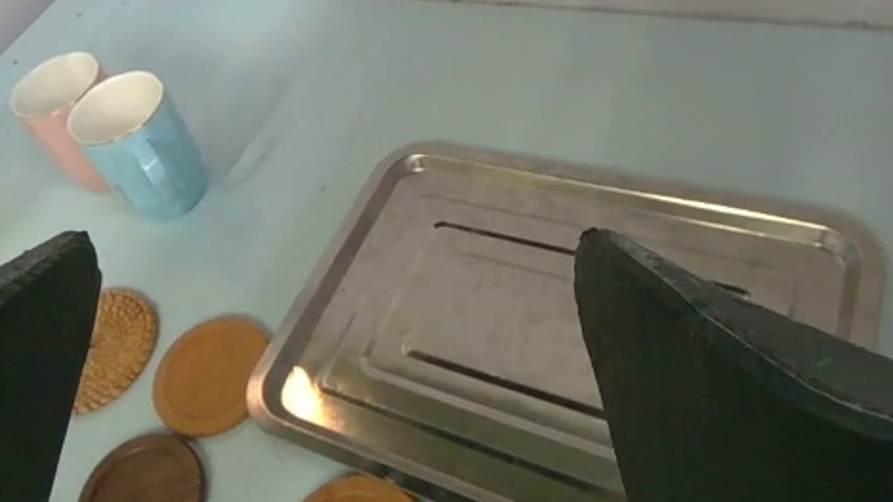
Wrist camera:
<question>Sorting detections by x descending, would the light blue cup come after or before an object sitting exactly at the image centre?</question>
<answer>after</answer>
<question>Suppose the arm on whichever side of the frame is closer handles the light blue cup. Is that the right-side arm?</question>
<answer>no</answer>
